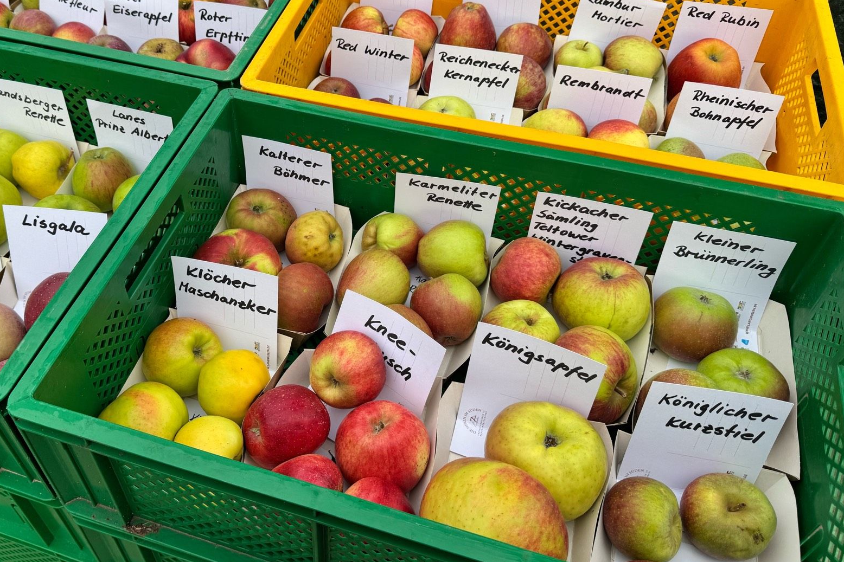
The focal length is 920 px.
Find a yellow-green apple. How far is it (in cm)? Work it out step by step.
Pixel: (496, 505)
Edge pixels: (431, 480), (566, 532)
Size in the image = sqrt((566 - 431)**2 + (532 - 480)**2) = 145 px
Real size ~ 9.1 cm
Depth = focal length * real size / size in the image = 920 * 9.1 / 145 = 57.7 cm
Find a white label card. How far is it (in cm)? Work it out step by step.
Pixel: (701, 434)
Edge pixels: (627, 445), (784, 421)
Size in the image = sqrt((784 - 627)**2 + (445 - 421)**2) = 159 px
Real size ~ 10.9 cm
Depth = focal length * real size / size in the image = 920 * 10.9 / 159 = 63.1 cm
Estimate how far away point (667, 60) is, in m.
0.94
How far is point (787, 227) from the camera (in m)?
0.69
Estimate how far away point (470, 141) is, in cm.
73.4
